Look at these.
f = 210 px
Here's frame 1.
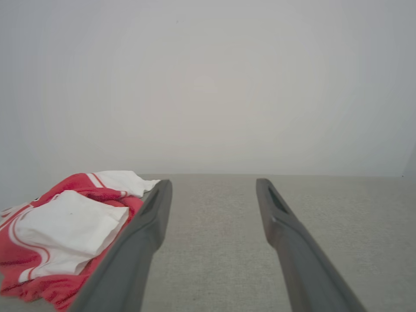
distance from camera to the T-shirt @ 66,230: 0.241 metres
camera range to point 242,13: 0.529 metres
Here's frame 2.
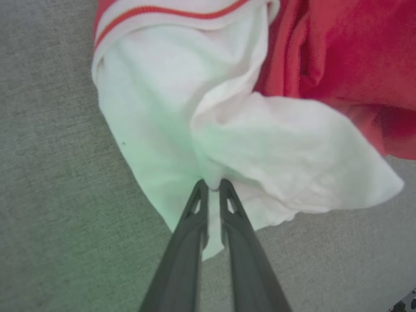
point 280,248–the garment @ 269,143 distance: 0.097 metres
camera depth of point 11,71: 0.105 metres
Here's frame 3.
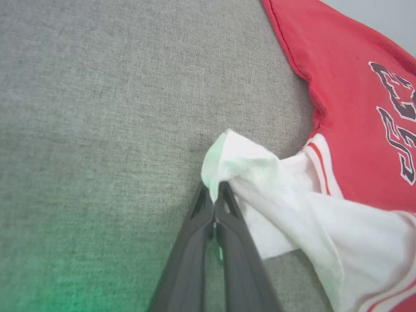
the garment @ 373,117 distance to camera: 0.175 metres
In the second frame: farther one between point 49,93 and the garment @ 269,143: Point 49,93
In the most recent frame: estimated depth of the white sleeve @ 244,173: 0.097 metres
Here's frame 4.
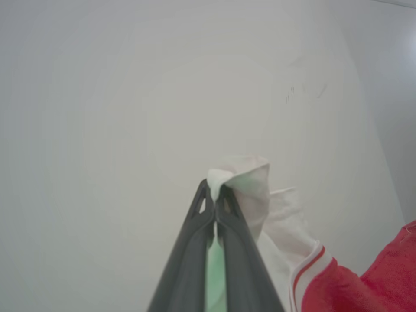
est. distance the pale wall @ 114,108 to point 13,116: 0.151 metres
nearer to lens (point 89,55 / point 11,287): Point 11,287
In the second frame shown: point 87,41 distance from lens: 0.114 metres
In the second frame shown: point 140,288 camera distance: 0.112 metres
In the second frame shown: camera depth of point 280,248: 0.135 metres
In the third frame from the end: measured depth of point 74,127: 0.109 metres
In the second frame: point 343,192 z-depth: 0.072 metres
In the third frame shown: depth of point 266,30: 0.177 metres
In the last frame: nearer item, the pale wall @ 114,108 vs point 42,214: Point 42,214
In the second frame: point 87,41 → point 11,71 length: 0.039 metres
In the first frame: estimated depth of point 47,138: 0.658 metres
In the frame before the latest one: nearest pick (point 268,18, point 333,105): Point 333,105
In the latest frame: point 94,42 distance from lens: 0.390 metres
